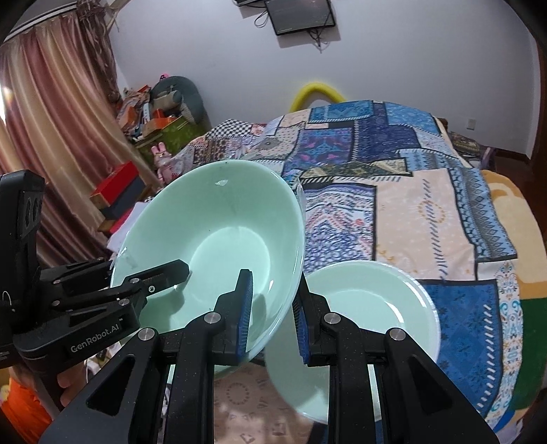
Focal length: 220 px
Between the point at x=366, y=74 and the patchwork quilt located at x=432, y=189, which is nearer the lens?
The patchwork quilt located at x=432, y=189
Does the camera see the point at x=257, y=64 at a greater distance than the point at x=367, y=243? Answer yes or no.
Yes
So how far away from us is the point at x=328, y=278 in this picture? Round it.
25 centimetres
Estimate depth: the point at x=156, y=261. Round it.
16 centimetres
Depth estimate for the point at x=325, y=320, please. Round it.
8 centimetres
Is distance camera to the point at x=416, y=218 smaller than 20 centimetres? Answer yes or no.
No
